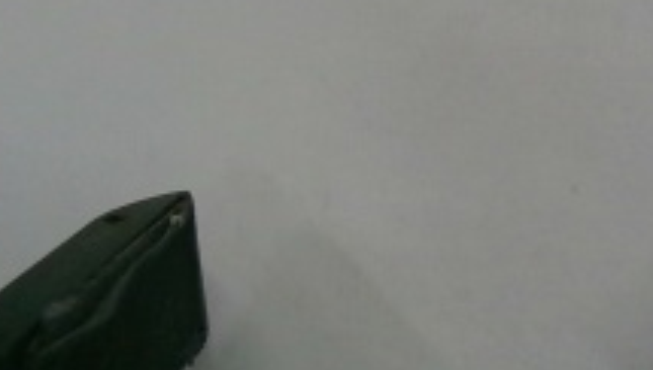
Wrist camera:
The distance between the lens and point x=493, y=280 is 10.5 cm.
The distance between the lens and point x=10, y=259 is 11.9 cm.
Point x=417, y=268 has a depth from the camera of 10.8 cm.
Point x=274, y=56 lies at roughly 12.9 cm from the camera.
